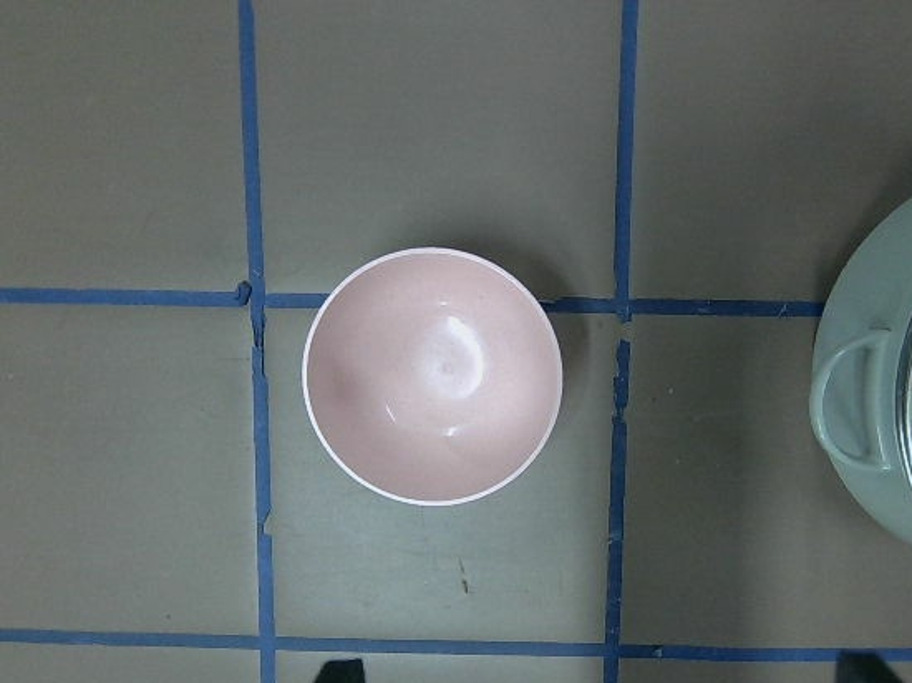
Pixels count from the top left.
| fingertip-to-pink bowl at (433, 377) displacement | left: 8 centimetres, up: 3 centimetres and forward: 35 centimetres |
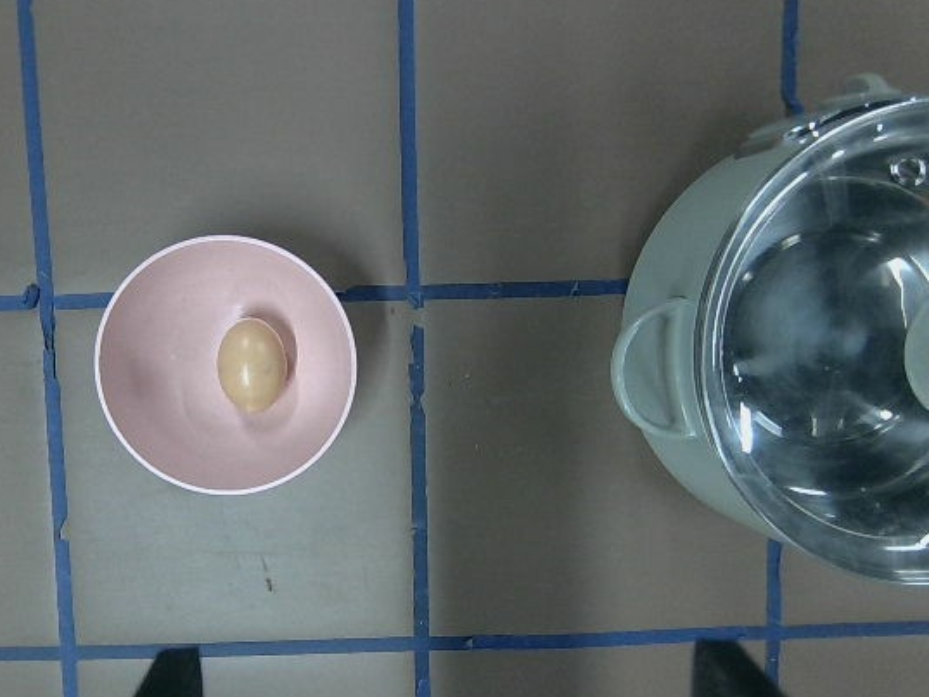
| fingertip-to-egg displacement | left: 9 centimetres, up: 4 centimetres and forward: 33 centimetres |
